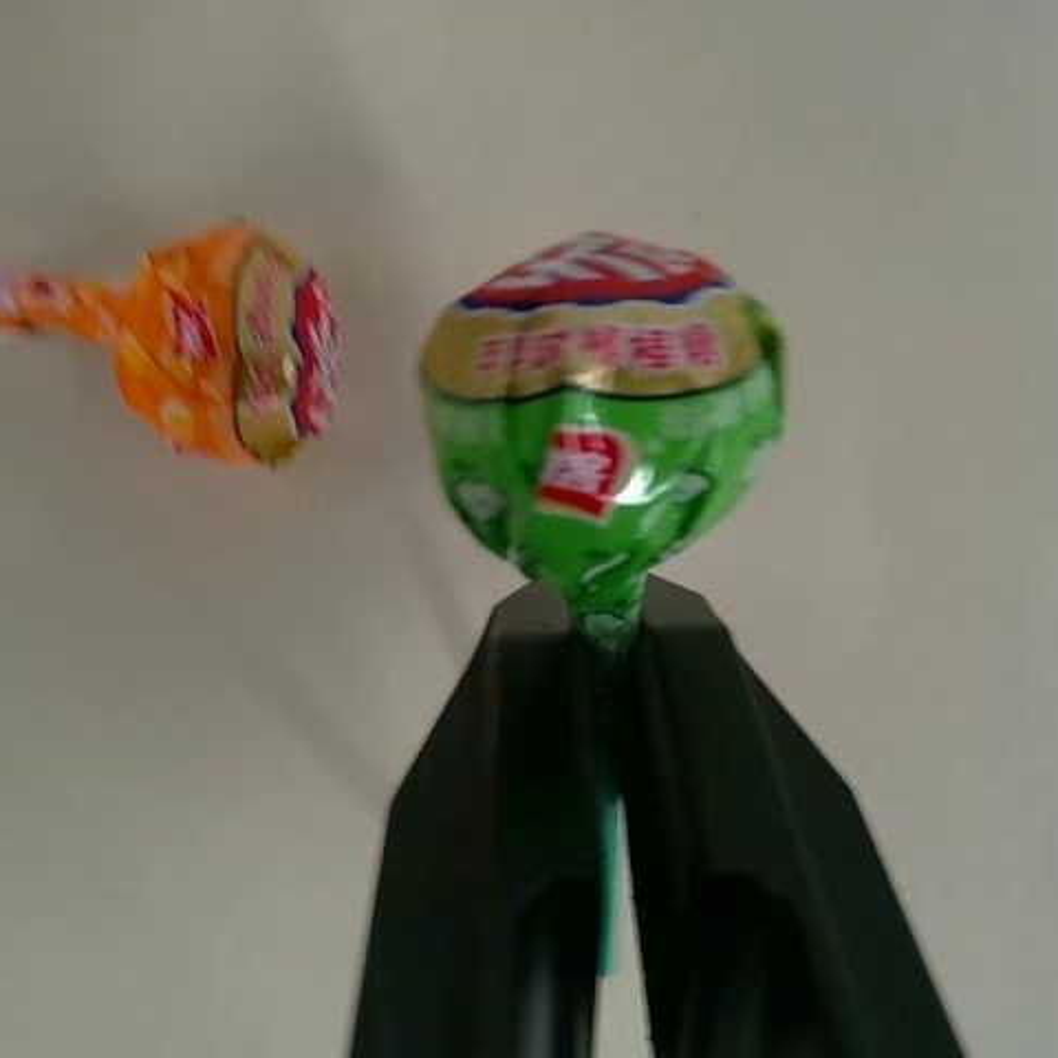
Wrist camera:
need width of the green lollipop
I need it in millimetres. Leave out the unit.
30
